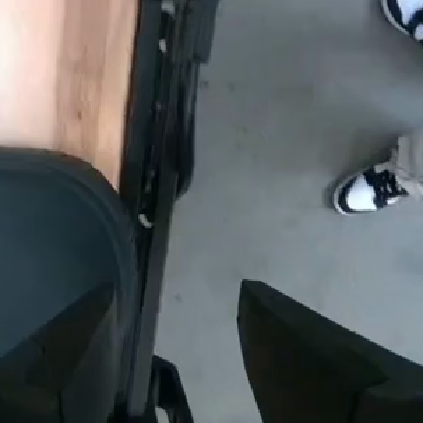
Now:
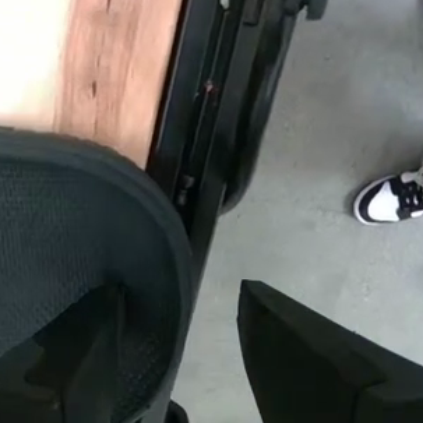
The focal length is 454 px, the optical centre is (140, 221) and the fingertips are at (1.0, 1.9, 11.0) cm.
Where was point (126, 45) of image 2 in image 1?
[97, 86]
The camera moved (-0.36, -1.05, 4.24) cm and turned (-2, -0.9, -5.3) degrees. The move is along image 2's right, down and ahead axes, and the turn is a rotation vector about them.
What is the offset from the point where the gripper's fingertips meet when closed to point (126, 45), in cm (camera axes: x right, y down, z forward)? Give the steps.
Same point in image 1: (97, 86)
Lens distortion: small
Without the rotation = (97, 86) rotated by (2, 0.9, 5.3) degrees = (117, 66)
Disparity in y = 66 - 45 = 21 px
Pixels from centre = 66 - 221 = -155 px
Depth = (focal length * move down - pixels from centre * move ahead) / disparity = (454 * (-1.05) - (-155) * 4.24) / 21 = (-476.7 - (-657.2)) / 21 = 180.5 / 21 = 8.6 cm
Right of the camera = (x - centre x) * depth / focal length = (126 - 140) * 8.6 / 454 = -0.3 cm
Down from the camera = (y - centre y) * depth / focal length = (45 - 221) * 8.6 / 454 = -3.3 cm
From the fingertips = (right, down, depth) - fingertips = (-0.3, -3.3, 8.6) - (1.0, 1.9, 11.0) = (-1.3, -5.2, -2.4) cm
If I closed now, would that point be between the fingertips? no
